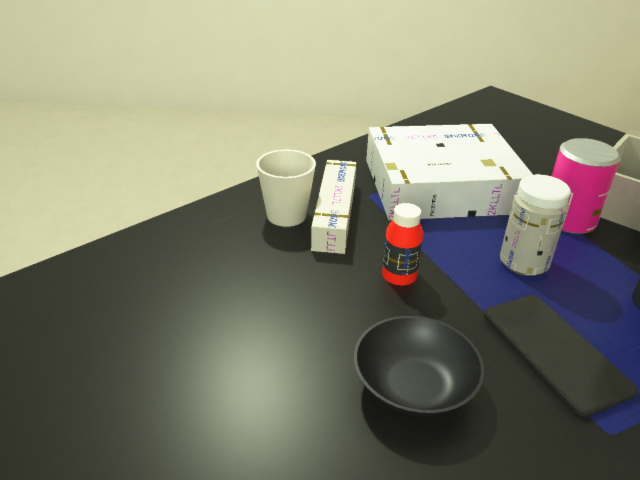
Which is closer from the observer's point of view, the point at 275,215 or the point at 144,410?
the point at 144,410

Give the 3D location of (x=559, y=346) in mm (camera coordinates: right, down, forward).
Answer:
(250, 111, 624)

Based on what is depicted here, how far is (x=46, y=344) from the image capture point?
2.041ft

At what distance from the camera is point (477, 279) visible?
724 millimetres

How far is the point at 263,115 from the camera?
3143mm

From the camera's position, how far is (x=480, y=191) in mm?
813

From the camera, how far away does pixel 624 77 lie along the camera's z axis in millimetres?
2936

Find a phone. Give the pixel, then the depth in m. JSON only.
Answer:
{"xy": [561, 356], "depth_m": 0.613}

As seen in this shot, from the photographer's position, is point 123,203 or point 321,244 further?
point 123,203

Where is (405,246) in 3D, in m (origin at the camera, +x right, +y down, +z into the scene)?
(0.097, 0.007, 0.679)

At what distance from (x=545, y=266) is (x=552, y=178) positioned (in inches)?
4.18

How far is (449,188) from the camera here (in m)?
0.804

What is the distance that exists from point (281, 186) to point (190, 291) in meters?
0.176

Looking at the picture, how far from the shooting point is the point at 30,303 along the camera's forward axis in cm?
67.3

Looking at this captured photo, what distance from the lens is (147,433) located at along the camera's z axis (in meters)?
0.536

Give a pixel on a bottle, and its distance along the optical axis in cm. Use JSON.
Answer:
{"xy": [403, 245], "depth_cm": 67.9}

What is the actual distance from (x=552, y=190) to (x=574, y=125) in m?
0.486

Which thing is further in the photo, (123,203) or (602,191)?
(123,203)

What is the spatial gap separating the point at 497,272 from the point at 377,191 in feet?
0.757
